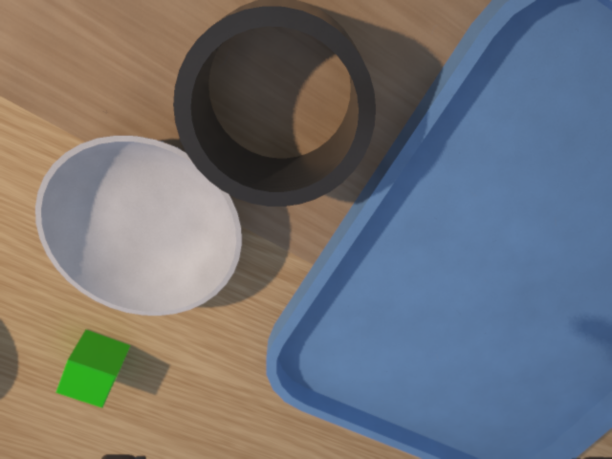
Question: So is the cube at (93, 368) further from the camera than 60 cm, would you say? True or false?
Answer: False

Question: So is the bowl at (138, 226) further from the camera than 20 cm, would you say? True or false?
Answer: True

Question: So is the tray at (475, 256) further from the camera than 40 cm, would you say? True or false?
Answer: False

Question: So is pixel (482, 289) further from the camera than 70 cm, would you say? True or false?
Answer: False

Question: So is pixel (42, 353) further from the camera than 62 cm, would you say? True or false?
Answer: False

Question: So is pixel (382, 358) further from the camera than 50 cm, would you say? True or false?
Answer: False

